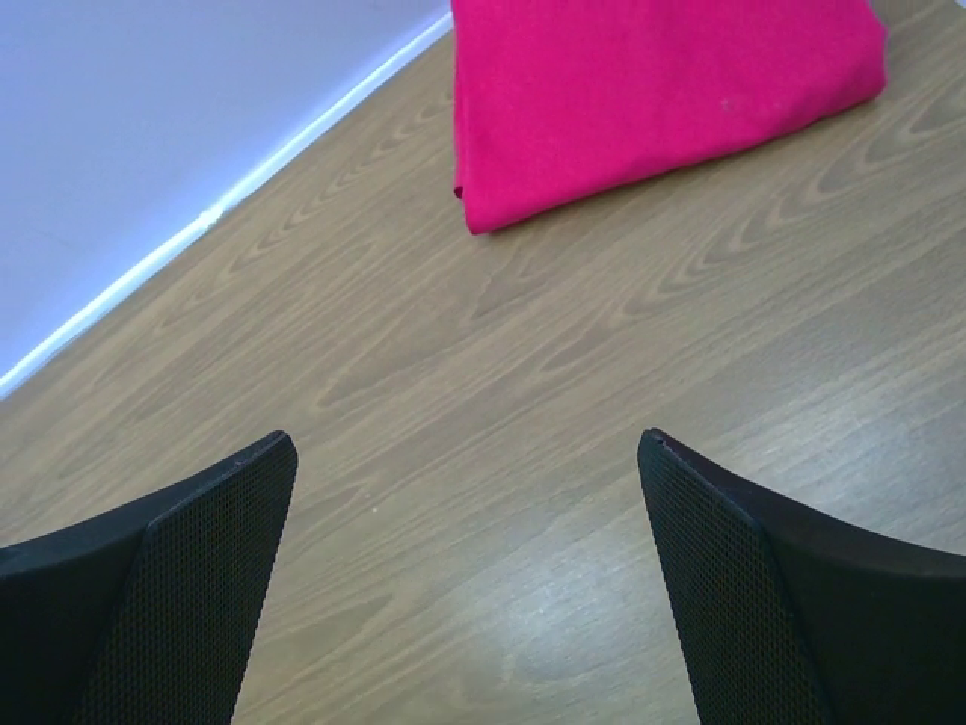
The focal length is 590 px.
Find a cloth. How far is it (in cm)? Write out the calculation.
Pixel: (584, 97)
Endpoints: (455, 116), (827, 116)
Span in pixels = 827 − 455 = 372 px
Actual span ≈ 23.1 cm
Depth = focal length × actual span ÷ span in pixels = 590 × 23.1 ÷ 372 = 36.6 cm
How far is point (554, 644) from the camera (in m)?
0.305
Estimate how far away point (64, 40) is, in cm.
41.0
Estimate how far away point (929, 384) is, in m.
0.262
